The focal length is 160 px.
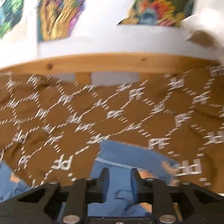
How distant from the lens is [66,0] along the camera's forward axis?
453mm

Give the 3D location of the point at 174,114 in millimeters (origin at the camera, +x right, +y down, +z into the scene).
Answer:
(120, 2, 301)

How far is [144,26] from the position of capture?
1.492ft

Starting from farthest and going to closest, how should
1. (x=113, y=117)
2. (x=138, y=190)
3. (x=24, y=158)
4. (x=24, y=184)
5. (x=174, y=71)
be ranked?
(x=174, y=71) → (x=113, y=117) → (x=24, y=158) → (x=24, y=184) → (x=138, y=190)

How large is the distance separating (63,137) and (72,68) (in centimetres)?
24.9

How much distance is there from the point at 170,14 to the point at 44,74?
436 millimetres

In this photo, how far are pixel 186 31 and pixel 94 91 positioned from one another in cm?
28.4

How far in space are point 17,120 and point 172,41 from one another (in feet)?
1.625

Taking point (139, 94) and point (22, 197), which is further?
point (139, 94)

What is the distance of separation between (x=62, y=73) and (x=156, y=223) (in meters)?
0.501

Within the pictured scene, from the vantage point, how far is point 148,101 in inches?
14.60

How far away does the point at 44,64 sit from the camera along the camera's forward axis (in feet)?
1.603

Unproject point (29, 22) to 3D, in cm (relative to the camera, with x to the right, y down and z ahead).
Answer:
(-31.1, -34.9, 49.9)

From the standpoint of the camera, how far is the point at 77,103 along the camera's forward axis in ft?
1.410

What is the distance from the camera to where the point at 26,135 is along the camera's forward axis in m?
0.333

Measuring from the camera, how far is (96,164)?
0.770ft

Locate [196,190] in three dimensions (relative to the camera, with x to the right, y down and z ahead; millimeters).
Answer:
(46, 41, 74)

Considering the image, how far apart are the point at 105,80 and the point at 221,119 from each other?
33.5 cm

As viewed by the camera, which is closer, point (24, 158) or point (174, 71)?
point (24, 158)

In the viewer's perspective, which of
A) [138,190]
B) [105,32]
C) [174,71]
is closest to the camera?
[138,190]

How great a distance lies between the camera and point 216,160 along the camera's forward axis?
178mm

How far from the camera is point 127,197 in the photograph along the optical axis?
189 mm

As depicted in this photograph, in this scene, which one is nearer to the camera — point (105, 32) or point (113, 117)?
point (113, 117)
